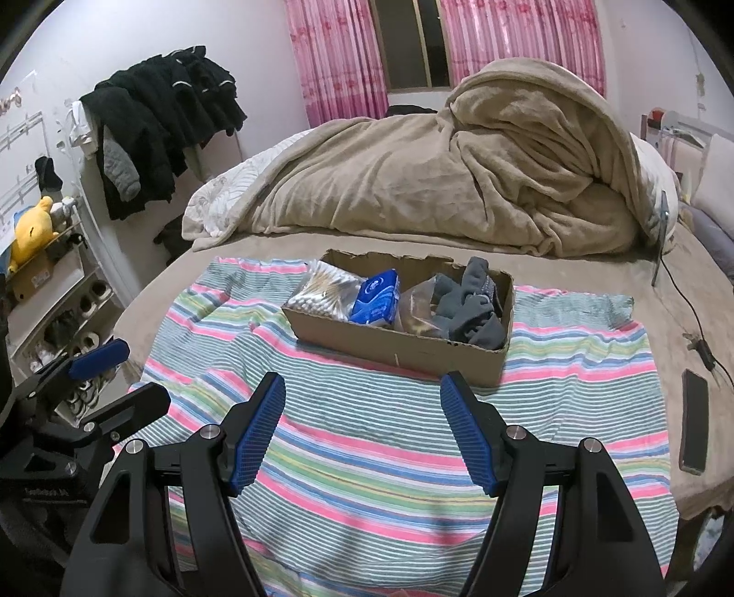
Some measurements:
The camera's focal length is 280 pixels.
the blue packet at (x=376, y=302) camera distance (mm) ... 305
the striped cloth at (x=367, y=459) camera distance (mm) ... 253
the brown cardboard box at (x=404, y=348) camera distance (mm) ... 281
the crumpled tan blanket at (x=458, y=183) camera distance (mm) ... 489
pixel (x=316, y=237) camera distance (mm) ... 643
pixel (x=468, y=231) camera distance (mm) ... 511
